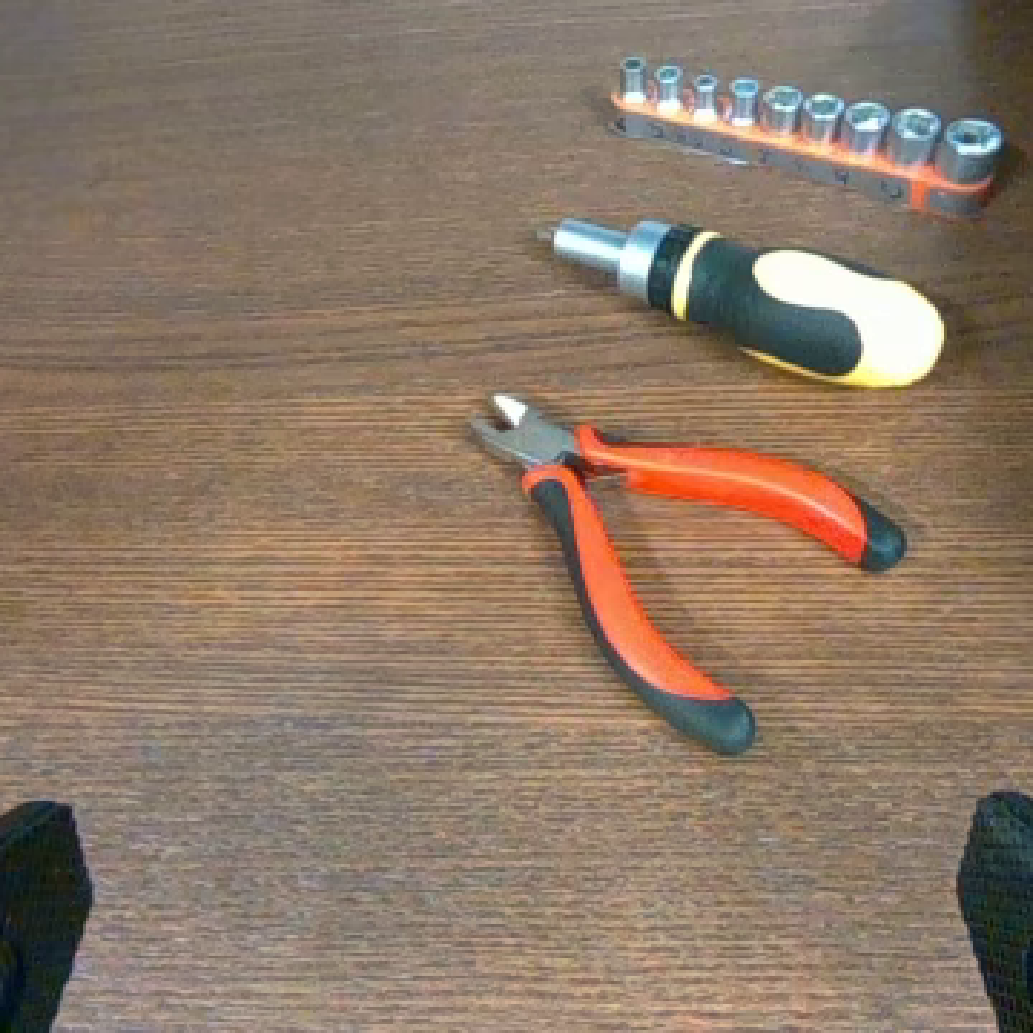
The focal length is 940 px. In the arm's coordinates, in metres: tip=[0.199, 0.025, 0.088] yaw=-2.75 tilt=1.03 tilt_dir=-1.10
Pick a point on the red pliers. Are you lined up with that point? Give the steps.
Red pliers: at (606, 592)
Going straight down, the gripper lands at: (586, 974)
Gap right in the image ≈ 0.008 m
Gap up in the image ≈ 0.077 m
Image right, in the arm's axes = (cos(yaw), sin(yaw)) = (cos(-2.75), sin(-2.75)) = (-0.924, -0.382)
Image up, in the arm's axes = (-sin(yaw), cos(yaw)) = (0.382, -0.924)
Move = gap right · image right + gap up · image up = 0.008 · (-0.924, -0.382) + 0.077 · (0.382, -0.924) = (0.022, -0.074) m
Goal = tip + move = (0.199, 0.025) + (0.022, -0.074) = (0.221, -0.049) m
Length of the move = √(0.022² + (-0.074)²) = 0.077 m
Lined up (within 0.02 m)? 0.077 ≥ 0.02, so no
